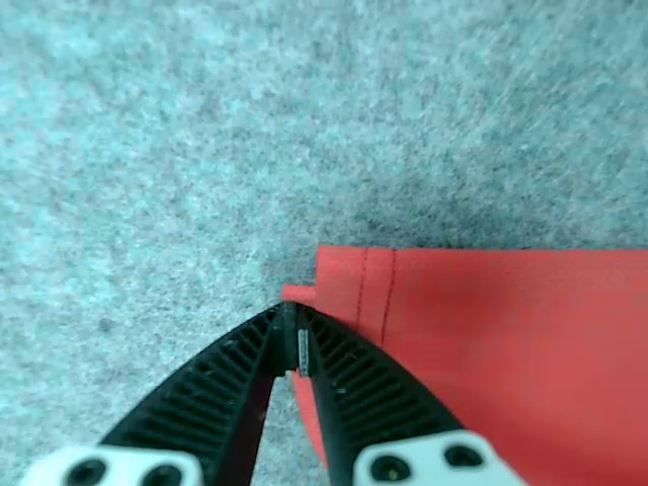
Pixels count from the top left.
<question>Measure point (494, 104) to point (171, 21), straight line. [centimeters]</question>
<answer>roughly 6.8 centimeters</answer>
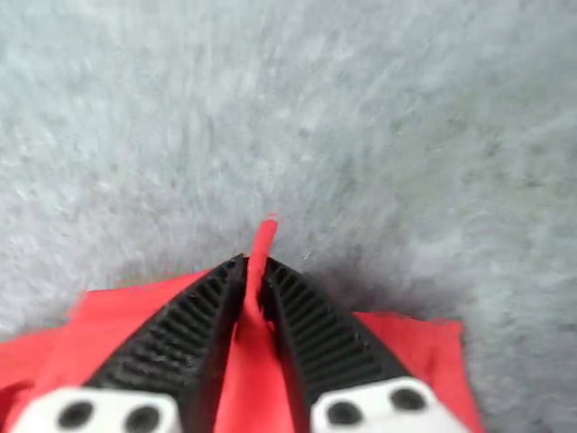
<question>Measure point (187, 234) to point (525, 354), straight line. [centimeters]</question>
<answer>roughly 14.6 centimeters</answer>
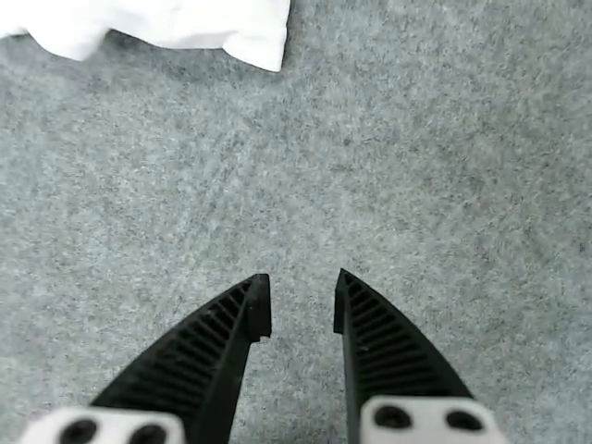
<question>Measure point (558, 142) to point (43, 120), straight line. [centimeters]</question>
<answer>roughly 26.7 centimeters</answer>
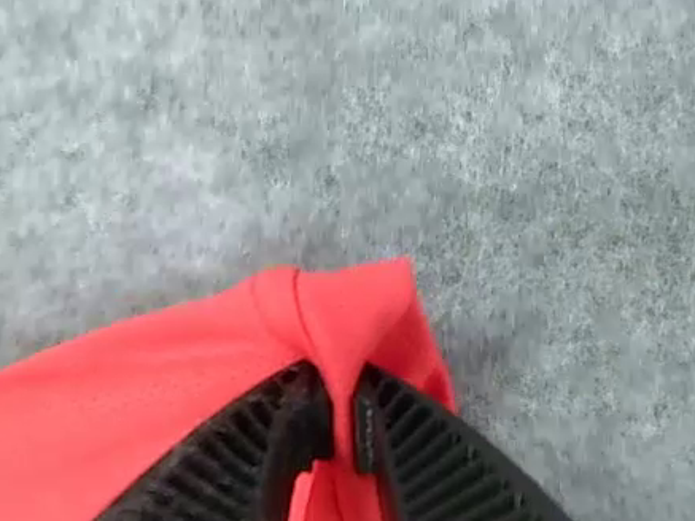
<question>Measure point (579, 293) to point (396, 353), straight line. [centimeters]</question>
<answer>roughly 4.5 centimeters</answer>
